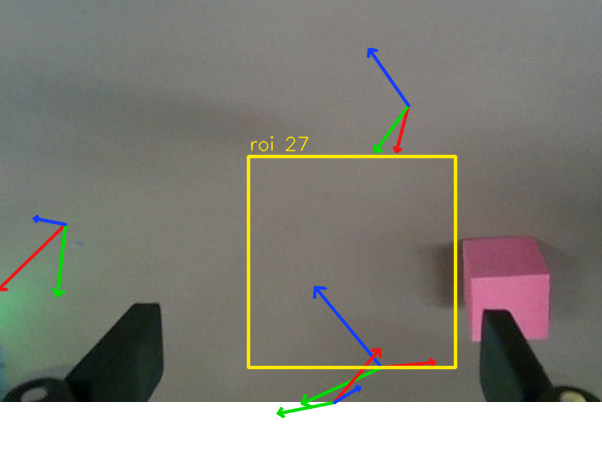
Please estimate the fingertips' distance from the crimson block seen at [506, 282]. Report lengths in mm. 280
